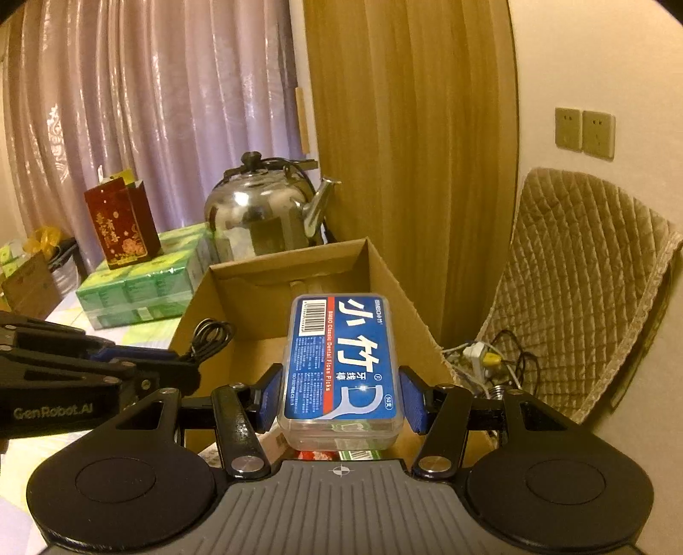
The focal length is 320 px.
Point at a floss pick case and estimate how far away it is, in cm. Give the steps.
Position in the image: (339, 363)
Edges: (282, 377), (398, 373)
Size in pixels = √((398 − 282)² + (377 − 373)²) = 116 px
Actual size ≈ 4.9 cm
Distance = focal length × actual size ÷ size in pixels = 320 × 4.9 ÷ 116 = 13.5 cm
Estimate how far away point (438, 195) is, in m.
0.710
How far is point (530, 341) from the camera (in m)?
0.638
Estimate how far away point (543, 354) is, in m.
0.588
